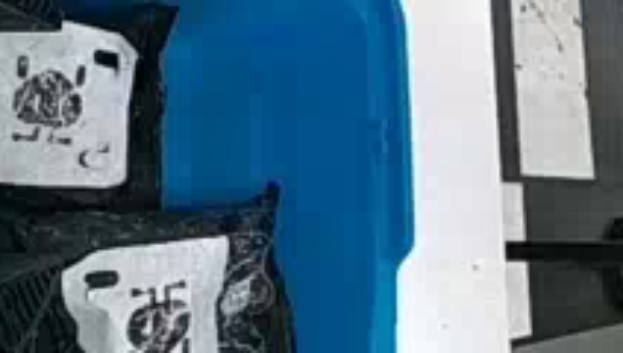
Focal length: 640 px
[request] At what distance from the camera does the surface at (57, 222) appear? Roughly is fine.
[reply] 0.21 meters
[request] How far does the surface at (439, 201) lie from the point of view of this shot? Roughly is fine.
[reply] 0.40 meters
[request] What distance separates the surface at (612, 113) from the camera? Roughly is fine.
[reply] 2.17 meters
